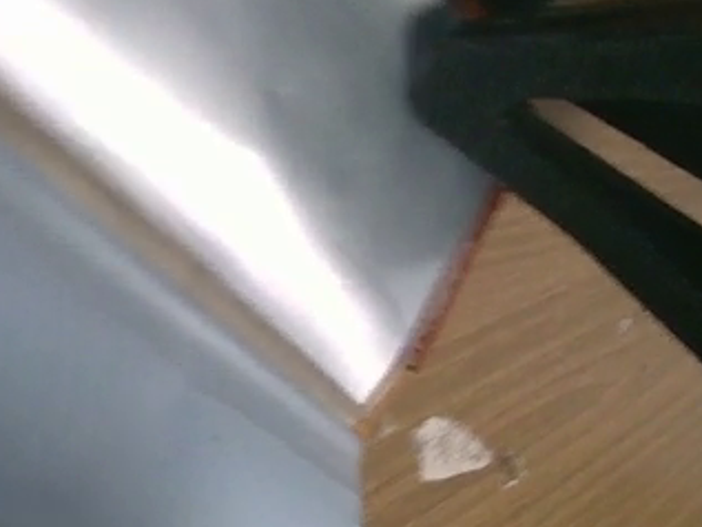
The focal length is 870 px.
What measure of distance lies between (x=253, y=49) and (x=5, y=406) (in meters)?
0.06

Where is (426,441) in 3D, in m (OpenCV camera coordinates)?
(0.015, 0.036, 0.175)

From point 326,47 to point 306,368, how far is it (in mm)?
50

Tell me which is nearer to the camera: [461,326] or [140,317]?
[140,317]

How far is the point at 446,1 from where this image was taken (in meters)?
0.15

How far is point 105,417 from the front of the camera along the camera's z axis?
0.319ft

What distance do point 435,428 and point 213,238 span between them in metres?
0.08

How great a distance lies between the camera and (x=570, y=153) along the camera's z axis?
142mm

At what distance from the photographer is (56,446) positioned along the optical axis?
90 millimetres

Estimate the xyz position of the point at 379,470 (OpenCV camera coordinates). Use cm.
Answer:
(0.5, 3.9, 16.4)

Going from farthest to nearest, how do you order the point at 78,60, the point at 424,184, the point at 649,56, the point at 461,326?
the point at 461,326, the point at 424,184, the point at 649,56, the point at 78,60

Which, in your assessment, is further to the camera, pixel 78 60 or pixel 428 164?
pixel 428 164

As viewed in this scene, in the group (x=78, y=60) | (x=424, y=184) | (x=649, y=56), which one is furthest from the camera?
(x=424, y=184)

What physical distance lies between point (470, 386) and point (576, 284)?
46mm

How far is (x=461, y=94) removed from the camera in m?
0.14

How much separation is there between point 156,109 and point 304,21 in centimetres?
3.3

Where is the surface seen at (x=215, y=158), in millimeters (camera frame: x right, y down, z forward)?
(-18, -14, 119)

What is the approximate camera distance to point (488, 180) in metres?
0.17

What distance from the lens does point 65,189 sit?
0.327 ft

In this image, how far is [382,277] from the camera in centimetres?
15.3

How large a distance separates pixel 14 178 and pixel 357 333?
72 mm

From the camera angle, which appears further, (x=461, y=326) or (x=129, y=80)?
(x=461, y=326)

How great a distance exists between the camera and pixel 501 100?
13.8cm
